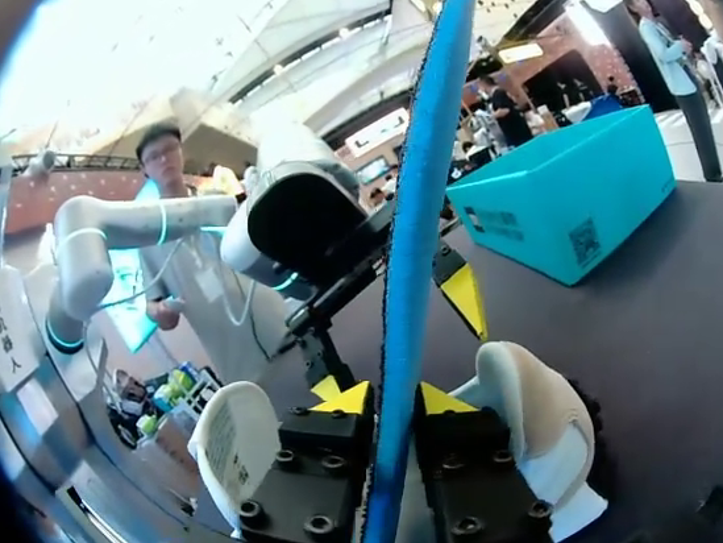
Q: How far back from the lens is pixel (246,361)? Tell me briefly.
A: From the lens, pixel (246,361) is about 82.4 cm away.
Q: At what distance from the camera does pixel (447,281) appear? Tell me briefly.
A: Pixel (447,281) has a depth from the camera of 15.2 cm.
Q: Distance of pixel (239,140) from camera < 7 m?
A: Yes
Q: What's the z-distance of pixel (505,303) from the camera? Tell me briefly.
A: Pixel (505,303) has a depth from the camera of 31.9 cm.
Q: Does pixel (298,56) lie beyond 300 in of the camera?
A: No
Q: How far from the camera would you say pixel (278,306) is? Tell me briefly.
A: Relative to the camera, pixel (278,306) sits at a depth of 93.9 cm.
